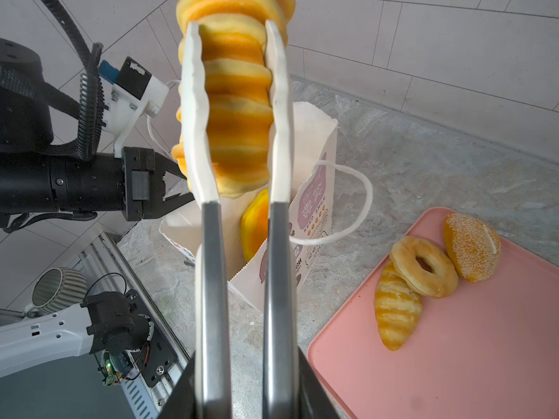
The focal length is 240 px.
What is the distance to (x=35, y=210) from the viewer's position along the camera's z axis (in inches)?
7.34

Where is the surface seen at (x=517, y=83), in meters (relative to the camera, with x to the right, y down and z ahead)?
(0.411, -0.204, 0.498)

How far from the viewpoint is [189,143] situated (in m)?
0.082

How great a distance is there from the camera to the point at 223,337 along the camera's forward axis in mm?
61

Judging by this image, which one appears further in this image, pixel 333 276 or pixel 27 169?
pixel 333 276

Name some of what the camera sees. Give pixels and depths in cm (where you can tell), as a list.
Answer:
- sesame bun (472, 246): 41.2 cm
- striped roll (396, 315): 38.6 cm
- ring donut (423, 266)

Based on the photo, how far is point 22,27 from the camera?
36.1 cm

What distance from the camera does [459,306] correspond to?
0.417 m

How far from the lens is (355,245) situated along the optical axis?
494mm

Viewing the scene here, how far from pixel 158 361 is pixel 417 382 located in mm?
451

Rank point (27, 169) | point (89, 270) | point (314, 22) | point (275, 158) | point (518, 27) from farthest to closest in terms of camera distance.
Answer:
point (314, 22), point (89, 270), point (518, 27), point (27, 169), point (275, 158)

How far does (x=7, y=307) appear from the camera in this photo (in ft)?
1.637

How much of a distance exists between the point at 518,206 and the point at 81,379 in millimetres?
911

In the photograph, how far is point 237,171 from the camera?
0.107 m

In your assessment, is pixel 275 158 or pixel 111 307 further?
pixel 111 307

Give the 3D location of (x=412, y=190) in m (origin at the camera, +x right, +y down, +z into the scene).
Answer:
(0.270, -0.034, 0.535)

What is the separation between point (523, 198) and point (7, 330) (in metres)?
0.854

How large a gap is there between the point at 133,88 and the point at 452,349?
21.38 inches
